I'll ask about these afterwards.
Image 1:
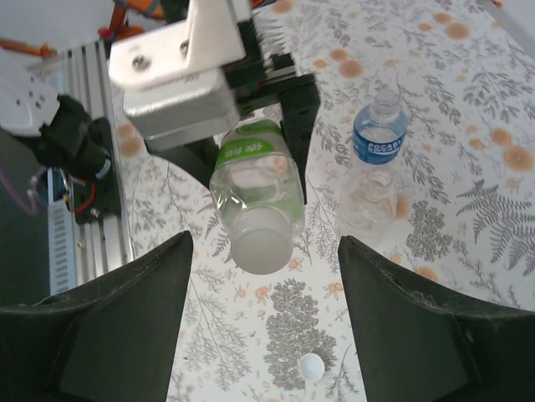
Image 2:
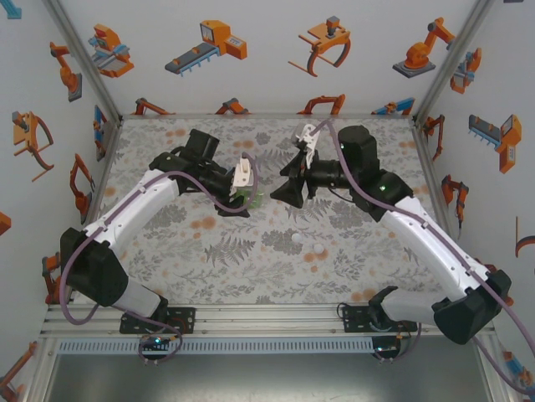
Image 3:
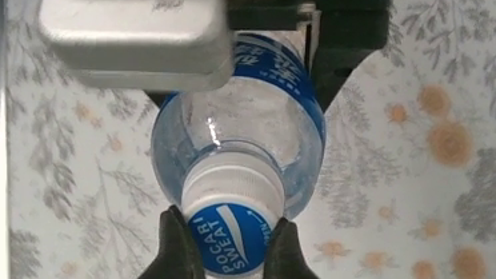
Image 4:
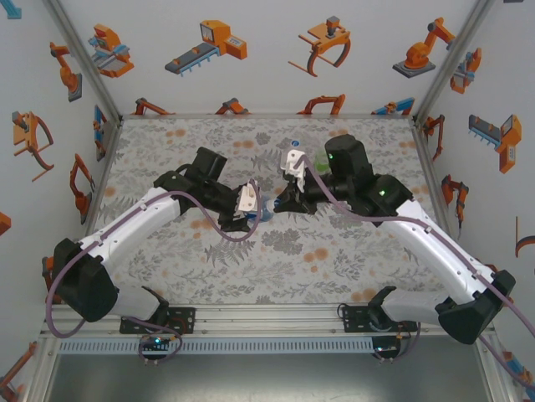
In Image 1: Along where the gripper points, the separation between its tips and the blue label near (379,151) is 212 mm.
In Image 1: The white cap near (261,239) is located 14 mm from the end effector's fingertips.
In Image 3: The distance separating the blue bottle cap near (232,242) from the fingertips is 27 mm.
